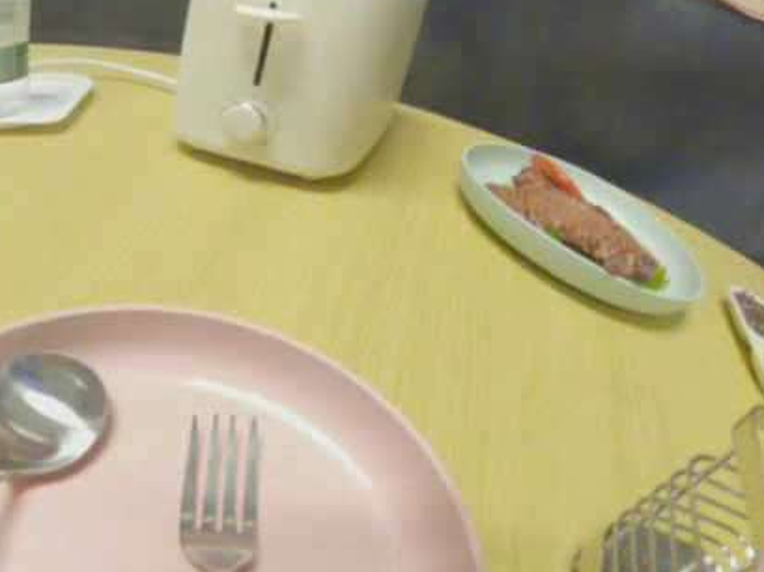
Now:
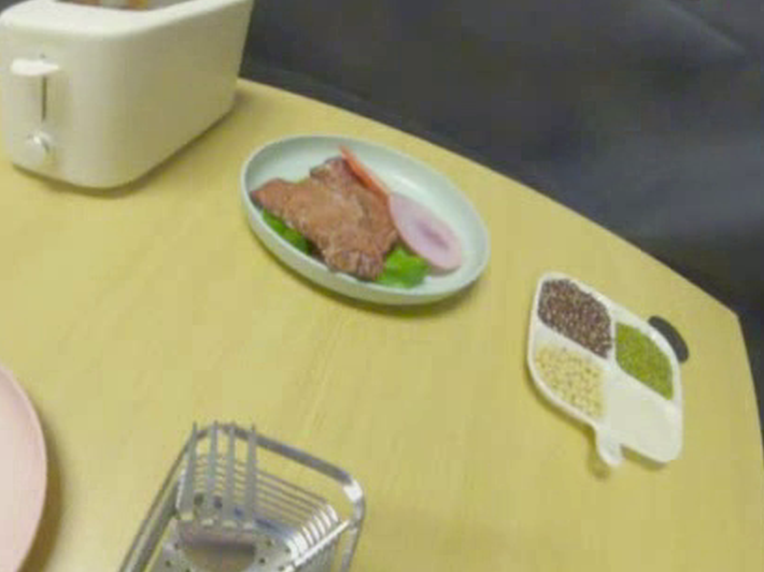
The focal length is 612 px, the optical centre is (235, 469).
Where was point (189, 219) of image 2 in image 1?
[419, 218]
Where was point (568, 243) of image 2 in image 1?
[720, 259]
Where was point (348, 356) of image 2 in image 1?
[638, 365]
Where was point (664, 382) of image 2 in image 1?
out of view
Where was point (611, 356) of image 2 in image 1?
out of view
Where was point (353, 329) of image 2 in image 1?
[628, 338]
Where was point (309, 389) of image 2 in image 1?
[626, 401]
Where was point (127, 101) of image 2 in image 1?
[363, 71]
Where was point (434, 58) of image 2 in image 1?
[556, 79]
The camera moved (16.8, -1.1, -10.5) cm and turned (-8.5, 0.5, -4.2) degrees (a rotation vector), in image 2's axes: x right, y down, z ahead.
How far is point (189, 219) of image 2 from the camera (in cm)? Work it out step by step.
Match in image 1: (419, 218)
Lens distortion: too large to triangulate
Depth by eye ≈ 43.1 cm
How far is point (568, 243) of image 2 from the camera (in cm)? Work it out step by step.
Match in image 1: (720, 259)
Lens distortion: too large to triangulate
Depth by eye ≈ 51.2 cm
